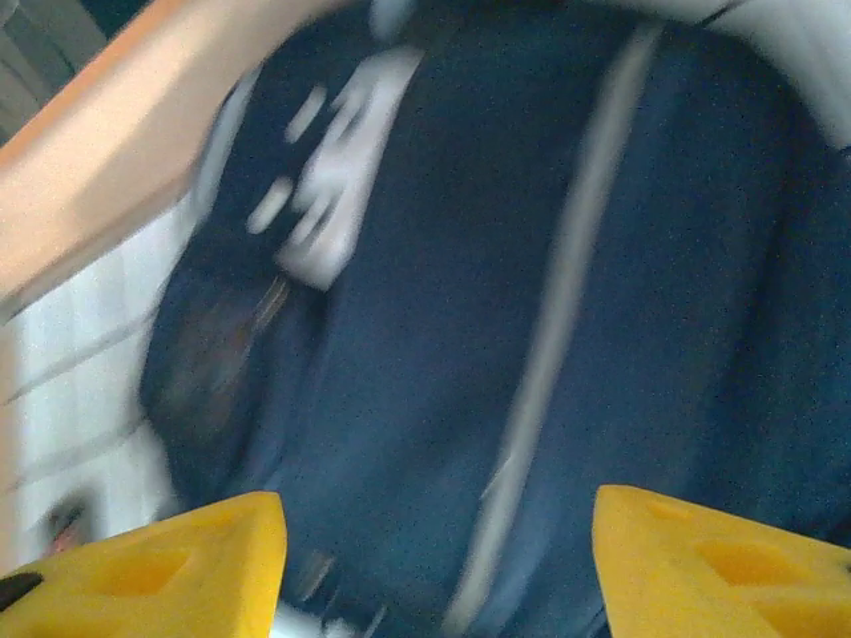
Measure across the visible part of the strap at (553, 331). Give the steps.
Physical size: about 1.5 cm
Endpoints: (536, 326), (571, 336)
Size in the image = sqrt((571 - 536)^2 + (336 - 326)^2) = 36 px
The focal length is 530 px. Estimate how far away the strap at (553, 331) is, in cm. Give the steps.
Depth = focal length * physical size / size in the image = 530 * 1.5 / 36 = 22.1 cm
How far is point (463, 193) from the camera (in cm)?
24.3
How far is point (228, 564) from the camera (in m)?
0.071
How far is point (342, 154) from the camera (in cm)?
28.8
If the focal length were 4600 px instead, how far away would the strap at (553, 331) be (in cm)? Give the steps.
Depth = focal length * physical size / size in the image = 4600 * 1.5 / 36 = 191.7 cm
